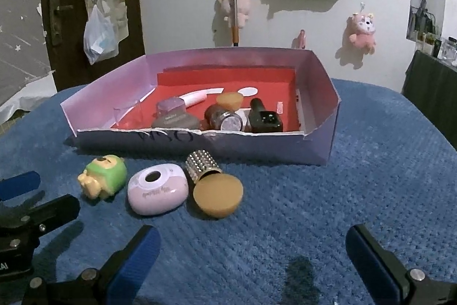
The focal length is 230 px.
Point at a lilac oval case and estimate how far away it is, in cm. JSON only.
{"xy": [158, 188], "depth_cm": 15.7}
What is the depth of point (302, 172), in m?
0.20
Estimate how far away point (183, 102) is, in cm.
28.8
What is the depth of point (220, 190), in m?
0.17
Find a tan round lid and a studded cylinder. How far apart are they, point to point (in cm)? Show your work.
Tan round lid: at (217, 194), depth ~ 16.3 cm
Studded cylinder: at (202, 166), depth ~ 17.7 cm
Offset in the image plane ~ 2.4 cm
Depth offset = 17.7 - 16.3 = 1.4 cm
Distance = sqrt(offset in the image plane**2 + depth offset**2) = sqrt(2.4**2 + 1.4**2) = 2.8 cm
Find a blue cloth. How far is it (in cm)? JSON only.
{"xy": [399, 182], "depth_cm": 18.9}
